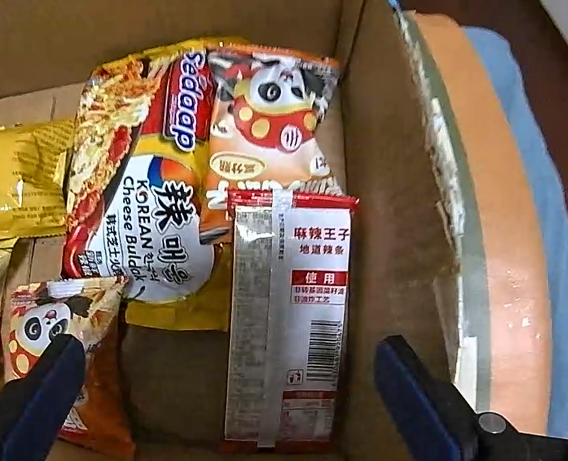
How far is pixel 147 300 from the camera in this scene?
0.193 m

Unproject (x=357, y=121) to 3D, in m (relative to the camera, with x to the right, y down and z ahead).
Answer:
(0.038, -0.054, 0.193)

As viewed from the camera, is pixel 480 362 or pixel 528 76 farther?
pixel 528 76

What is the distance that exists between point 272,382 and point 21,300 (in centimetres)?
14.3

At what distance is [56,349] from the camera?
0.088 m

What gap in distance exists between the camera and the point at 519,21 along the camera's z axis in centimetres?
135.6

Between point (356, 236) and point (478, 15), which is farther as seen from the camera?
point (478, 15)

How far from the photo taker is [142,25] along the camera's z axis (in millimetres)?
199

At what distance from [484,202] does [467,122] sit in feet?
0.175

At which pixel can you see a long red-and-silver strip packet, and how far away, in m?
(289, 315), 0.182 m

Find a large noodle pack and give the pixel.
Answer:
(140,186)

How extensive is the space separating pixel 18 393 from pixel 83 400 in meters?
0.102

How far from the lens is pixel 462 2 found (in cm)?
135.9

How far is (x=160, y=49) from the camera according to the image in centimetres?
21.2

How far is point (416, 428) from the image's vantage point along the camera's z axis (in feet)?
0.272

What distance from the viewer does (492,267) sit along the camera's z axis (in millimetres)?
202

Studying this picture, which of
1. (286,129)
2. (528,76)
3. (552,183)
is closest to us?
(286,129)

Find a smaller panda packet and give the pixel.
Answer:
(56, 328)

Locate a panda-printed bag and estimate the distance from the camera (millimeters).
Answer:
(273, 114), 188 millimeters

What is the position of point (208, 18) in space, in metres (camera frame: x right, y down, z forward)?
(-0.039, -0.120, 0.199)

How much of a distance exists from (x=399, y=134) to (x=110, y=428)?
18.1 cm
